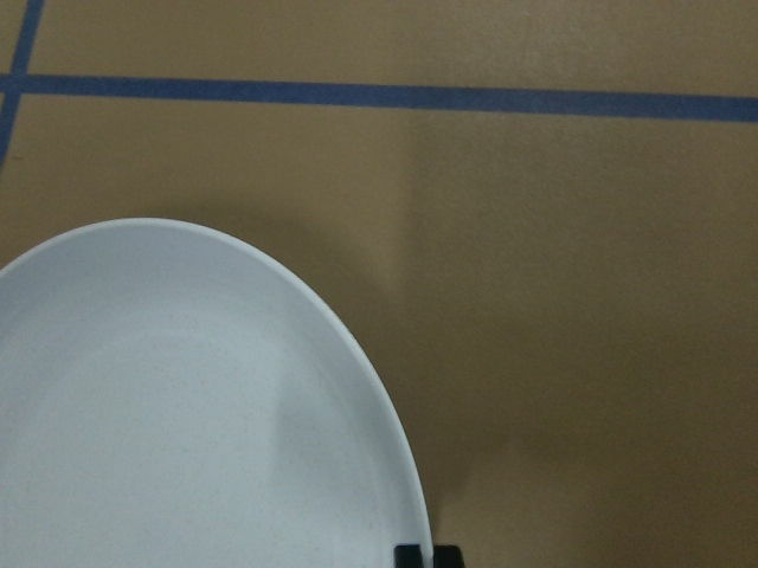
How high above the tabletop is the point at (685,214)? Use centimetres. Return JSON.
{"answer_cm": 0.0}
